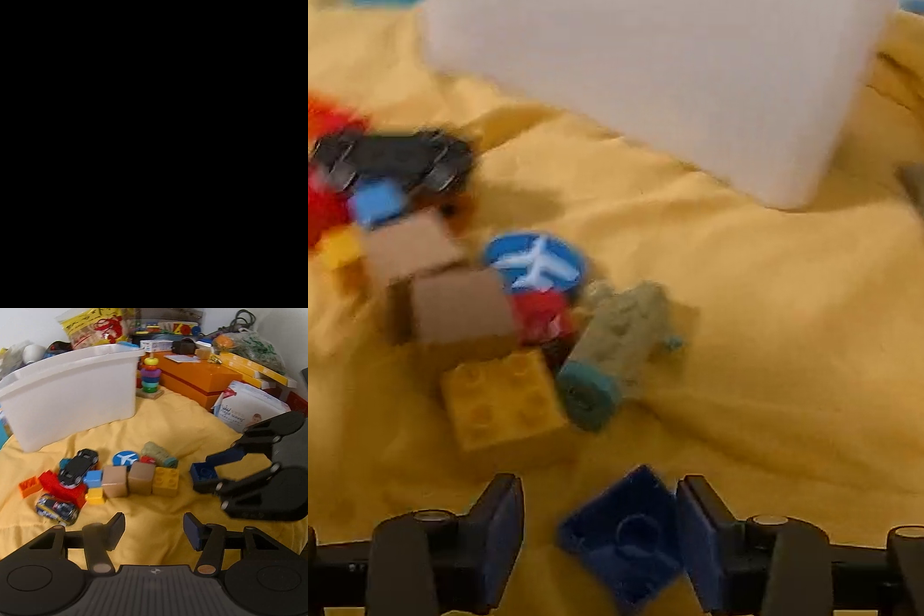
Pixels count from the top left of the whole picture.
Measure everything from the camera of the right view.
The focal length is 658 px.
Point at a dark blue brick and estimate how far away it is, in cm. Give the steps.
Pixel: (628, 551)
Endpoints: (597, 495), (672, 584)
Size in pixels = √((672 − 597)² + (584 − 495)²) = 116 px
True size ≈ 3.1 cm
Distance from the camera = focal length × true size ÷ size in pixels = 658 × 3.1 ÷ 116 = 17.6 cm
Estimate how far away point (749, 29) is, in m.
0.244
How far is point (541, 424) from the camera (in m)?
0.178
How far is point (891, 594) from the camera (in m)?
0.079
